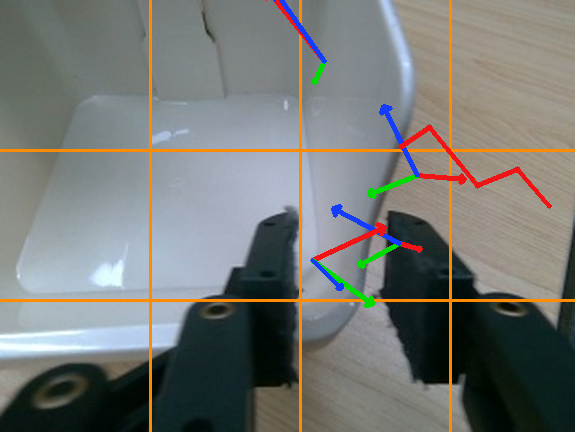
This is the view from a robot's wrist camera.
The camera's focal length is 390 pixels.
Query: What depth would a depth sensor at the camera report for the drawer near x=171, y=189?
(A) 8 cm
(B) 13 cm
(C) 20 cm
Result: (C)
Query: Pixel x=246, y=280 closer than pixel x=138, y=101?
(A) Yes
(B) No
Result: (A)
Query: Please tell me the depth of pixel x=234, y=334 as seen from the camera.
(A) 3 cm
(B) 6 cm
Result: (B)
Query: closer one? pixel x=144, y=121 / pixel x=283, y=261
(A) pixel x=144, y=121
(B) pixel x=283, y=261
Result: (B)
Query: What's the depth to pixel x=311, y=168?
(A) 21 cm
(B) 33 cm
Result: (A)
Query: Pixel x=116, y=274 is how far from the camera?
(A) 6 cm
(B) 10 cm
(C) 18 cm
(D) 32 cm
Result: (C)
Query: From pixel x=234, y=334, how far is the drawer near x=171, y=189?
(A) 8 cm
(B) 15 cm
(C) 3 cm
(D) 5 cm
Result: (B)
